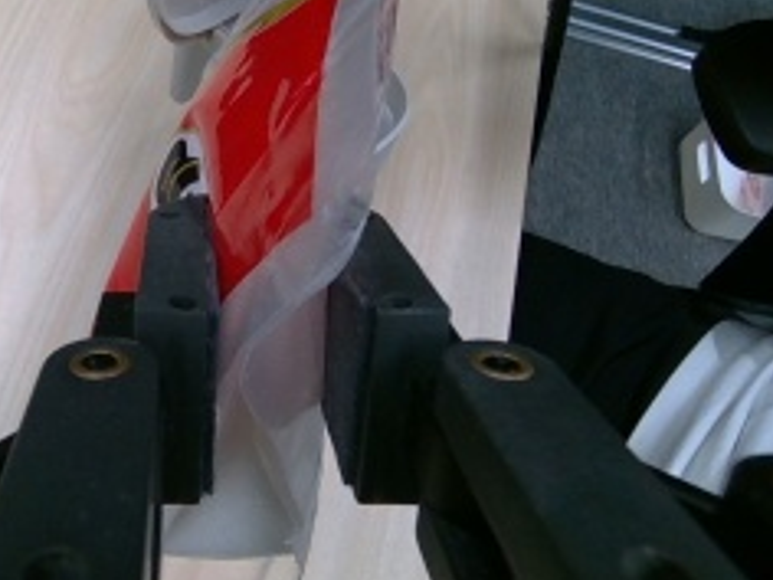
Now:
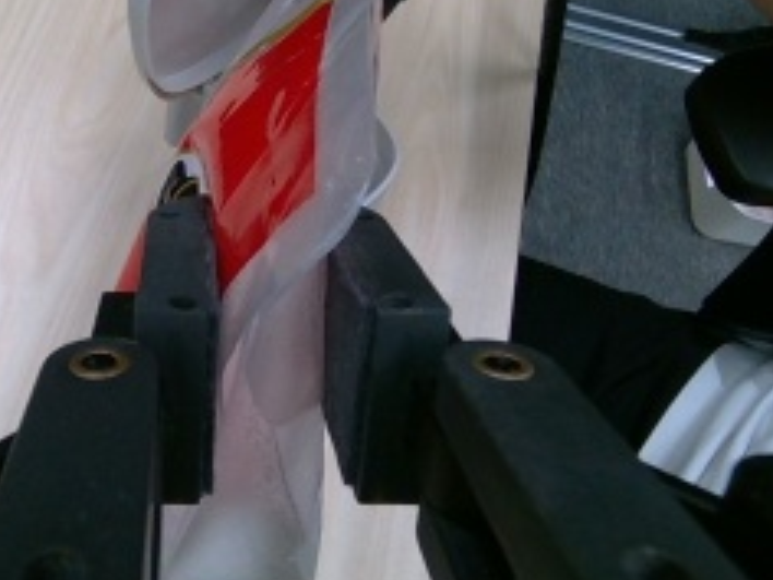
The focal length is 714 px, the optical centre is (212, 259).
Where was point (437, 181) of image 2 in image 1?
[442, 147]
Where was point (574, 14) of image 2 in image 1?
[576, 9]
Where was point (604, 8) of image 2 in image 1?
[602, 4]
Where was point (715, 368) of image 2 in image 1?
[713, 343]
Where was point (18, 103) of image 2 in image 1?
[20, 59]
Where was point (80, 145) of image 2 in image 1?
[83, 102]
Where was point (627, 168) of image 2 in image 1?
[621, 163]
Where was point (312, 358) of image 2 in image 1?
moved
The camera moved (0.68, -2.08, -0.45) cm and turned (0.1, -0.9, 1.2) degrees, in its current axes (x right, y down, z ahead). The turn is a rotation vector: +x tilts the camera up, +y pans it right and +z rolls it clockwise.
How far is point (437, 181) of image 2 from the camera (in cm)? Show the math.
Match in image 1: (442, 147)
Lens distortion: small
With the camera's turn undone = (442, 147) rotated by (-0.1, 0.9, -1.2) degrees = (452, 143)
Shift in y = 143 − 181 = -38 px
Pixels from centre = 143 − 259 = -116 px
Depth = (focal length × move down − pixels from centre × move ahead) / shift = (714 × (-2.08) − (-116) × (-0.45)) / (-38) = (-1485.12 − 52.2) / (-38) = -1537.32 / (-38) = 40.5 cm
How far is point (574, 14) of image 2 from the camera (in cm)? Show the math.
Match in image 1: (576, 9)
Lens distortion: small
With the camera's turn undone = (576, 9) rotated by (-0.1, 0.9, -1.2) degrees = (585, 1)
Shift in y = 1 − 14 = -13 px
Pixels from centre = 1 − 259 = -258 px
Depth = (focal length × move down − pixels from centre × move ahead) / shift = (714 × (-2.08) − (-258) × (-0.45)) / (-13) = (-1485.12 − 116.1) / (-13) = -1601.22 / (-13) = 123.2 cm
